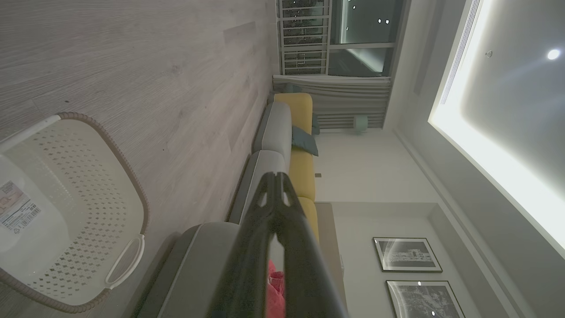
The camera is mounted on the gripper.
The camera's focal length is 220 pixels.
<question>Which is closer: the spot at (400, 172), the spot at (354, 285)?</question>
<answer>The spot at (354, 285).</answer>
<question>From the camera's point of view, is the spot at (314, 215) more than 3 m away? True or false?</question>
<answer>false</answer>
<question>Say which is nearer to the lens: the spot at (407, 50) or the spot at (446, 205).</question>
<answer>I'd say the spot at (446, 205).</answer>
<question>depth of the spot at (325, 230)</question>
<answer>I'd say 2.55 m.</answer>
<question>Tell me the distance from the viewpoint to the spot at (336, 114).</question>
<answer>Maybe 4.65 m.</answer>
